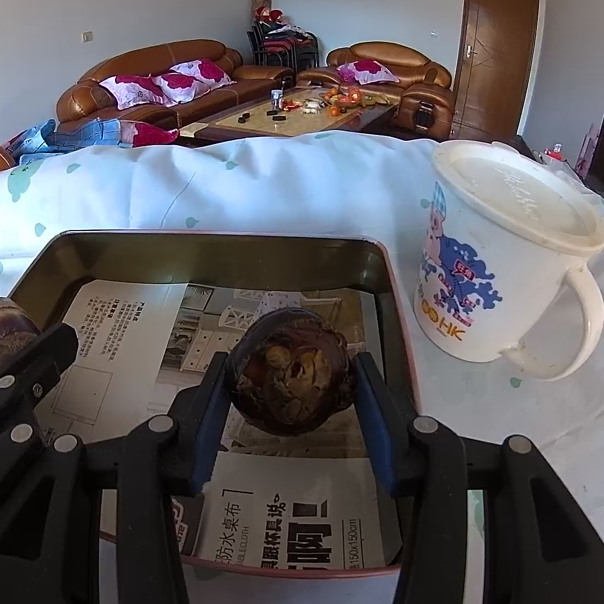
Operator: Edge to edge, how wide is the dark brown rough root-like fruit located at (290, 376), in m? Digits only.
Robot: 0.042
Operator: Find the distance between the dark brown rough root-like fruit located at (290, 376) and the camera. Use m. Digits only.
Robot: 0.096
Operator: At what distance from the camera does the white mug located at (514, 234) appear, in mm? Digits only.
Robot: 104
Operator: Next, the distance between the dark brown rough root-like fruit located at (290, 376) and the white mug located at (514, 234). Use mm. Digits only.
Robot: 98
